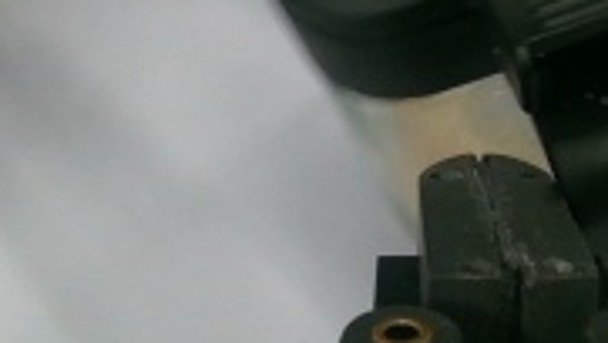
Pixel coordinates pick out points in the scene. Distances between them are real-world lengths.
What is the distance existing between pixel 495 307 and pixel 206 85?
0.15 metres

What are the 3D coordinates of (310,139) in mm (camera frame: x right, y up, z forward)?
(3, 8, 192)

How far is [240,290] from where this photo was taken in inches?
6.98

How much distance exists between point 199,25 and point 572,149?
165mm

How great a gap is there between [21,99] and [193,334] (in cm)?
10.4

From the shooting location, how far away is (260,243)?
7.16 inches

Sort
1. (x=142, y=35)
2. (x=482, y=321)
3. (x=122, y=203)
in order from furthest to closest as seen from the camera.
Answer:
(x=142, y=35) > (x=122, y=203) > (x=482, y=321)

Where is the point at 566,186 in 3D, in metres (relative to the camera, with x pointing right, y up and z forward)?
(0.030, -0.002, 0.080)

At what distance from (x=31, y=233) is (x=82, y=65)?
0.06m

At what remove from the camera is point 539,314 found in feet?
0.23

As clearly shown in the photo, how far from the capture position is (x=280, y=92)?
20.3cm

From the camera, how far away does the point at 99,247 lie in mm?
199

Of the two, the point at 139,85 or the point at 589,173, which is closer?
the point at 589,173

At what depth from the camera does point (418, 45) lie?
10.0cm

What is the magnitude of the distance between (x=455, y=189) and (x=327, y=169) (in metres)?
0.09

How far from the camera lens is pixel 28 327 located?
195mm

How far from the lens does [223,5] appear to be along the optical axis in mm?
227

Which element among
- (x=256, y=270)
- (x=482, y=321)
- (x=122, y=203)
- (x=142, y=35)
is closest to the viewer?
(x=482, y=321)

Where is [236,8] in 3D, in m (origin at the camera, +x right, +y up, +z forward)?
(-0.019, 0.049, 0.225)

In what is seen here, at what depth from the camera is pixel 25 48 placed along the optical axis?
24.9cm

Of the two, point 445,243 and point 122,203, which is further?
point 122,203

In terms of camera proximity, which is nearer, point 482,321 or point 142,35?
point 482,321
